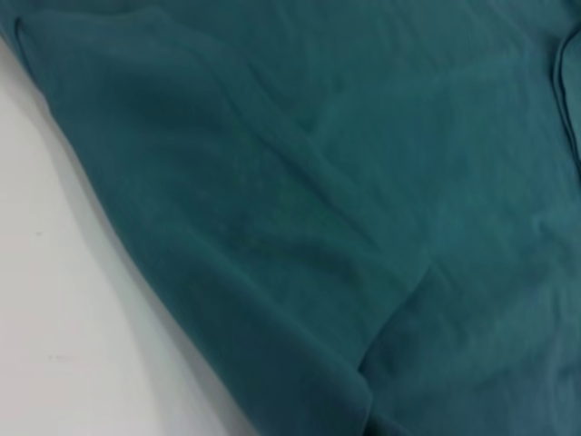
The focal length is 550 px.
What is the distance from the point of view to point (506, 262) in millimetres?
306

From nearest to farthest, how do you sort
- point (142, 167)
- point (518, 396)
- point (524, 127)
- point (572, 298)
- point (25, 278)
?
point (25, 278) → point (142, 167) → point (518, 396) → point (572, 298) → point (524, 127)

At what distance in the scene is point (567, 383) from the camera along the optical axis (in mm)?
284

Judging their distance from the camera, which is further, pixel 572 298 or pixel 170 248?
pixel 572 298

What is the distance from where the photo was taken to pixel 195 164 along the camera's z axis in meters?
0.246

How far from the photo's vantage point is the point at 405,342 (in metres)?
0.250

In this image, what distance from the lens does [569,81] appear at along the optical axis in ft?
1.437

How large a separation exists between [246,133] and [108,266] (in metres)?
0.095

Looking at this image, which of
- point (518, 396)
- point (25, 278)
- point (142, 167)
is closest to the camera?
point (25, 278)

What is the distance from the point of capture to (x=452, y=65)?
380 millimetres

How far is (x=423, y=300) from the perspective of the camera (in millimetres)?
267

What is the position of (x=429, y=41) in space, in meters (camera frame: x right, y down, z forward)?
(0.100, -0.124, 0.383)

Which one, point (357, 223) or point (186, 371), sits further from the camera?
point (357, 223)

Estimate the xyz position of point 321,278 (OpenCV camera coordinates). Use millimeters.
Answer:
(17, 25, 246)

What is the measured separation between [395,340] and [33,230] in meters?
0.157

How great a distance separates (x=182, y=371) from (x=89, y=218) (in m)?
0.070

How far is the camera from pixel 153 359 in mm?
204

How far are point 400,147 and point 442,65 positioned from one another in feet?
0.313

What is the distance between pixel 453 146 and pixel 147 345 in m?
0.221

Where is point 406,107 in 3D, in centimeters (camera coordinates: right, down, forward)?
(7.3, -6.9, 33.5)

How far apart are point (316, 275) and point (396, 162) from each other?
9.7 cm

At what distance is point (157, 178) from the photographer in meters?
0.233

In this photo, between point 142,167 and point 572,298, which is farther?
point 572,298
